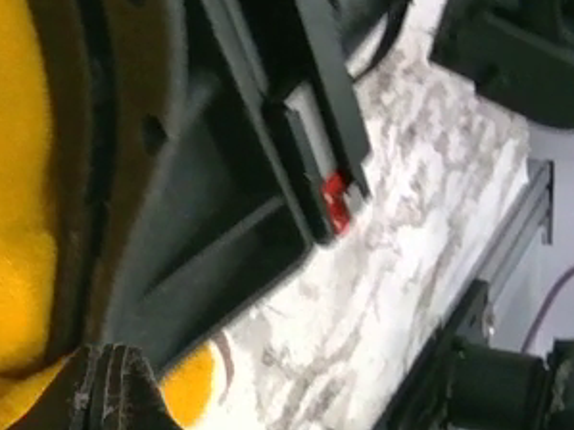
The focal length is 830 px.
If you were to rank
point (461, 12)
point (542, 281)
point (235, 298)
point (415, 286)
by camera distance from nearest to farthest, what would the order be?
point (235, 298) < point (461, 12) < point (415, 286) < point (542, 281)

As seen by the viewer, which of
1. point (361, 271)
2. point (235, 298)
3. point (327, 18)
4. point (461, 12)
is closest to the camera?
point (327, 18)

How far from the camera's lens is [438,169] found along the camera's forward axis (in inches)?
22.76

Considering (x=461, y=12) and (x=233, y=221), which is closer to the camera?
(x=233, y=221)

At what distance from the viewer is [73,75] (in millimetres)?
199

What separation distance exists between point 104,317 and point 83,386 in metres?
0.08

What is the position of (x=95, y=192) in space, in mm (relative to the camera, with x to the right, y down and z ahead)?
(-48, -5, 203)

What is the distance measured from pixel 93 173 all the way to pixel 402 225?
342 mm

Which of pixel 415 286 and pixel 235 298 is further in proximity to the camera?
pixel 415 286

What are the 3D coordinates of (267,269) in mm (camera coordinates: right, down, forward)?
(-6, 15, 229)

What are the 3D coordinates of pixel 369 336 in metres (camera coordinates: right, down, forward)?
(0.046, 0.071, 0.494)

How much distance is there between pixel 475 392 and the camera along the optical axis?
0.60 m

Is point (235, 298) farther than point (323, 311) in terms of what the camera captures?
No

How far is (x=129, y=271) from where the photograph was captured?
0.20 metres

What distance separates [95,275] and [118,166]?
27 mm

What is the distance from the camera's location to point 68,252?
0.665 ft

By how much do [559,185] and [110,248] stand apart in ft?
2.40

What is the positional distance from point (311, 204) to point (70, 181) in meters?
0.06

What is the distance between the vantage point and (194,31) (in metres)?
0.19

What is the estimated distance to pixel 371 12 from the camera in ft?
0.75

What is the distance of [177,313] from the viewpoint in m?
0.22

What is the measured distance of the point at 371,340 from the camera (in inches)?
19.67

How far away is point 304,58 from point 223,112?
0.02m
